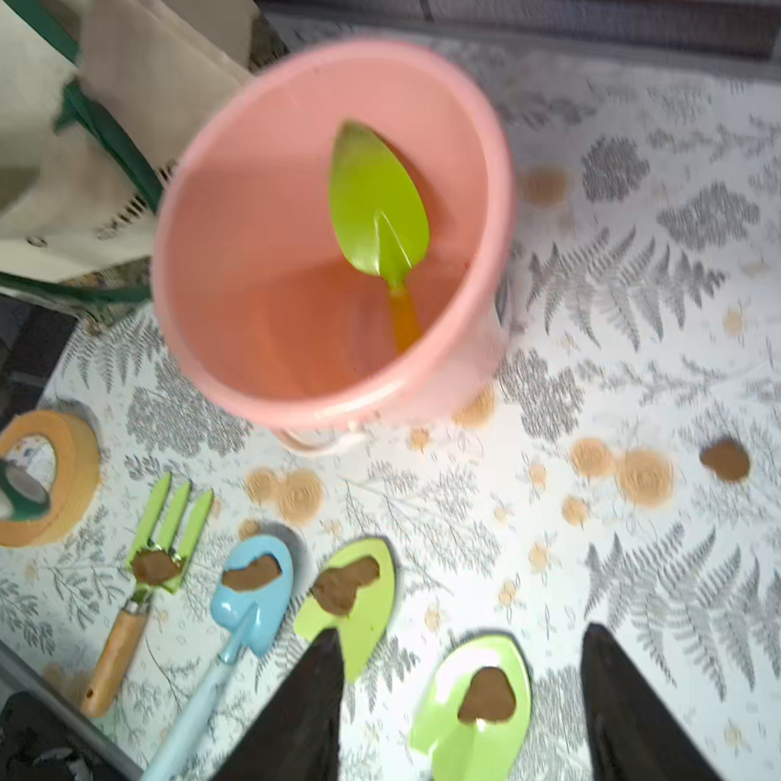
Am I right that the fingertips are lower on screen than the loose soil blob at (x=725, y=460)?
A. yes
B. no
A
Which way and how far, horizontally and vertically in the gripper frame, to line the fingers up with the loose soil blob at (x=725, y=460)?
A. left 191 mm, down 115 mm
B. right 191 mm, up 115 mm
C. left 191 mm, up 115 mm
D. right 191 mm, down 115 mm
D
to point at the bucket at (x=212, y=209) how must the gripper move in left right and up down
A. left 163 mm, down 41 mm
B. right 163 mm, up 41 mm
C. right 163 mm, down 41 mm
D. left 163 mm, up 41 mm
D
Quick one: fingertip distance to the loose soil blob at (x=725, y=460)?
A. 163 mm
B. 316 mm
B
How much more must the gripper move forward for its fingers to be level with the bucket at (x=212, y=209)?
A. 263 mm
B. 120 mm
A
